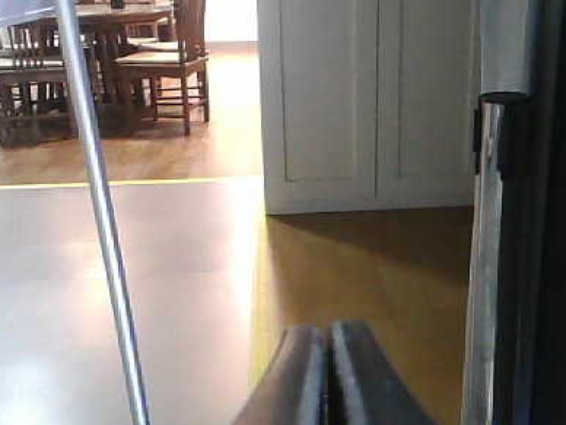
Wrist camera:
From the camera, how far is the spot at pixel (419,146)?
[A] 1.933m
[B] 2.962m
[B] 2.962m
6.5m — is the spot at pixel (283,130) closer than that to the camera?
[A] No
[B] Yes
[B] Yes
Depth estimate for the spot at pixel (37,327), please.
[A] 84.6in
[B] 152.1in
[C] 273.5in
[A] 84.6in
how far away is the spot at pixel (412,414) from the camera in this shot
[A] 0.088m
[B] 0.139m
[A] 0.088m
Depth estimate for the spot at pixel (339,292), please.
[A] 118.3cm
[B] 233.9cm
[B] 233.9cm
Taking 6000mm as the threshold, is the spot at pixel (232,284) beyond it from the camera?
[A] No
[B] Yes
[A] No
